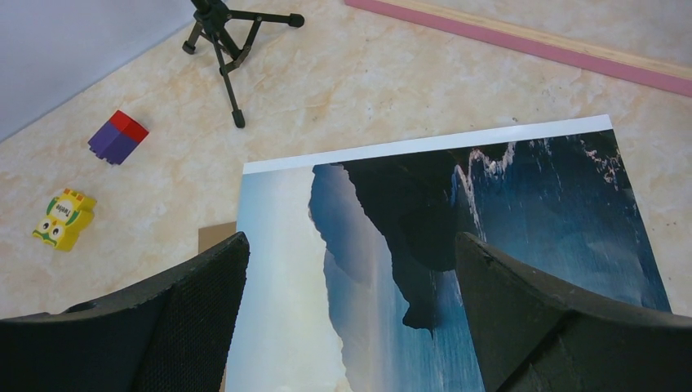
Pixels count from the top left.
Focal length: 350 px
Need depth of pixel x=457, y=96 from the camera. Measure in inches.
15.6in.
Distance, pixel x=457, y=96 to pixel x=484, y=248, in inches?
12.3in.
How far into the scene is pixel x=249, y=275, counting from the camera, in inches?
14.7in.
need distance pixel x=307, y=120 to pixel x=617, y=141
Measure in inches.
12.9in.
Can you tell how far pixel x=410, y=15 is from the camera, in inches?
17.2in.
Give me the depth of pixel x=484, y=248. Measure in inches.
4.7in.
